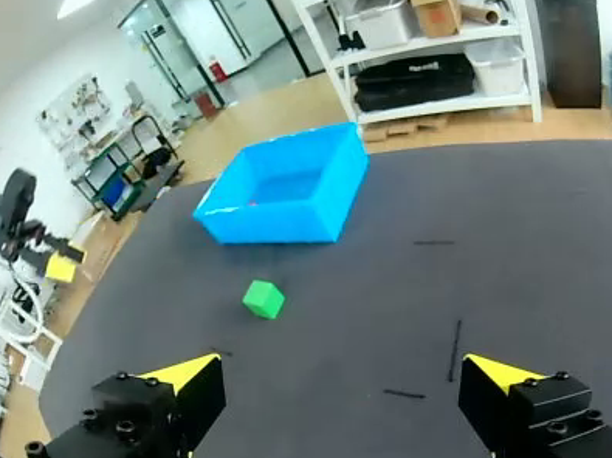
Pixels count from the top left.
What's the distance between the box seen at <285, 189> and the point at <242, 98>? 153.9in
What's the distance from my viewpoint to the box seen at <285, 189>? 21.4in
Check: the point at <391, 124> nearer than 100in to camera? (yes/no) yes
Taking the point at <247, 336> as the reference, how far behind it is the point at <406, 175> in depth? 2.4in
